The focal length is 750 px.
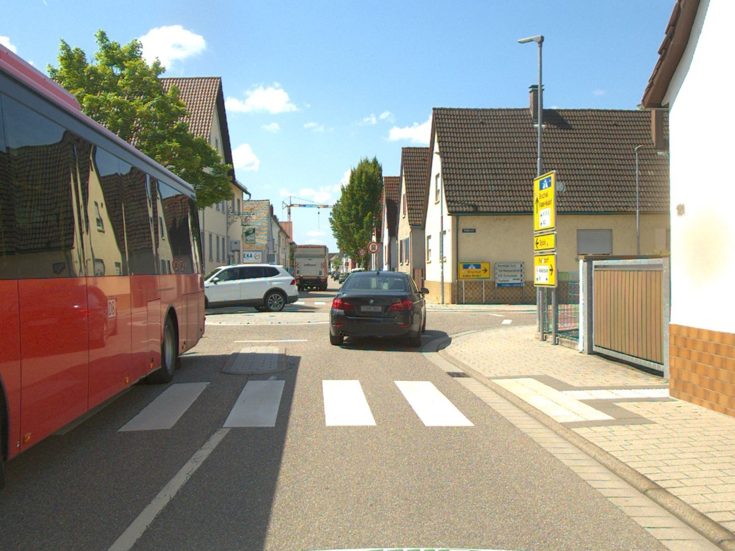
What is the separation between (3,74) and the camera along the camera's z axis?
5328 millimetres

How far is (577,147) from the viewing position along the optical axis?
116 ft

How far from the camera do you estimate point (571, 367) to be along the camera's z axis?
11.6m

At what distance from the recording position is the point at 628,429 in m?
7.04

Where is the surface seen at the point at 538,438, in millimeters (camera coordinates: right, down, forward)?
(1607, 1454, 7004)

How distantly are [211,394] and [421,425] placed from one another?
9.93 feet

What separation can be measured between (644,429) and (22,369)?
5.37 meters

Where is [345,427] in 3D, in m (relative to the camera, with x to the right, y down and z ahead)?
(-0.21, 1.42, 7.32)

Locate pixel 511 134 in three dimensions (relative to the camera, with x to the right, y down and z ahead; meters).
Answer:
(6.87, -6.40, 35.54)

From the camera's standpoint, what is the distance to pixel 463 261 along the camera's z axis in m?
32.4

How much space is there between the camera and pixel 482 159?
1356 inches

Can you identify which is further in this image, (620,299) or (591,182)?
(591,182)

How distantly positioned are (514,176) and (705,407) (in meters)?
26.5

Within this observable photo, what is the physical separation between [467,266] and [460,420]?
81.6ft

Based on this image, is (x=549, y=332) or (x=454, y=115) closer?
(x=549, y=332)

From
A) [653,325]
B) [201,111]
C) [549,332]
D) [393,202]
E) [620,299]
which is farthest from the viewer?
[393,202]

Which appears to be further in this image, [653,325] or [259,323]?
[259,323]

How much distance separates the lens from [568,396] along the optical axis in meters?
8.92

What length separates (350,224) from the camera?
59.2 meters

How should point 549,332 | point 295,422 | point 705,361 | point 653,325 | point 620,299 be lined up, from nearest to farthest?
point 295,422
point 705,361
point 653,325
point 620,299
point 549,332

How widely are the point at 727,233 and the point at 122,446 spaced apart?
6.25 metres

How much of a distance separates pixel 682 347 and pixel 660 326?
1.95 metres

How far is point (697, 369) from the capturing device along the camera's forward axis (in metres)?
8.28
